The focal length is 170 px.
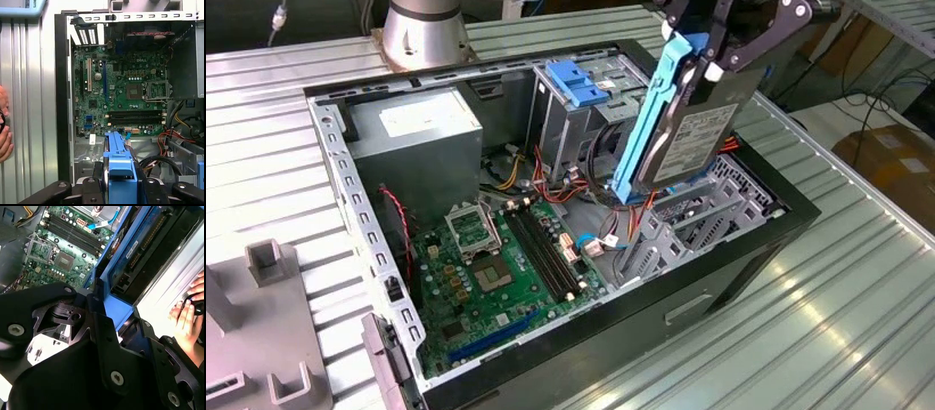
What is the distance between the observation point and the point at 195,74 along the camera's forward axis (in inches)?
12.29

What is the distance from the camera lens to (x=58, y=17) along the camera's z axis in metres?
0.298

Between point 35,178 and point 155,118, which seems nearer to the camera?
point 155,118

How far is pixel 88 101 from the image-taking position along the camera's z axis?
1.477 ft

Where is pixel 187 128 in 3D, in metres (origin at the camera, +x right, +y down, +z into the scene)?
(0.236, 0.074, 0.451)

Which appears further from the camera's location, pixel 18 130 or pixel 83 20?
pixel 18 130

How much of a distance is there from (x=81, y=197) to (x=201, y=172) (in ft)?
0.915

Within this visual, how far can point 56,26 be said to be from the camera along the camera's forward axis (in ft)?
0.977

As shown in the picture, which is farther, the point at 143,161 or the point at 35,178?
the point at 35,178

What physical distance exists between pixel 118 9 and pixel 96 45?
0.112 m

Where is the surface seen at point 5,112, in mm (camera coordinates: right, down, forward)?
(-260, 28, 456)

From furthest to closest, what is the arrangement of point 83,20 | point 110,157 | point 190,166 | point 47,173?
point 47,173 > point 190,166 > point 83,20 > point 110,157

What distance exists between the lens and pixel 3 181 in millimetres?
471

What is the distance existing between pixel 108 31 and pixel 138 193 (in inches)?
13.18

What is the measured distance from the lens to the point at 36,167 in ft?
1.544

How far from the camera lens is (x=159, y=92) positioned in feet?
1.461

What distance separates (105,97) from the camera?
450mm

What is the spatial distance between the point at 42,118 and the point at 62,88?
0.696ft

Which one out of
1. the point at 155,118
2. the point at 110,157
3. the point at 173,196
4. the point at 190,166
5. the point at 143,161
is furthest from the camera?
the point at 155,118

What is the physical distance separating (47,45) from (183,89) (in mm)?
373

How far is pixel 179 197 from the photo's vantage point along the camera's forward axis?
9.9cm

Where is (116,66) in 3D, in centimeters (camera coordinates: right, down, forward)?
(3.8, -9.5, 44.9)

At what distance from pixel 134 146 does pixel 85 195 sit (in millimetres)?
385
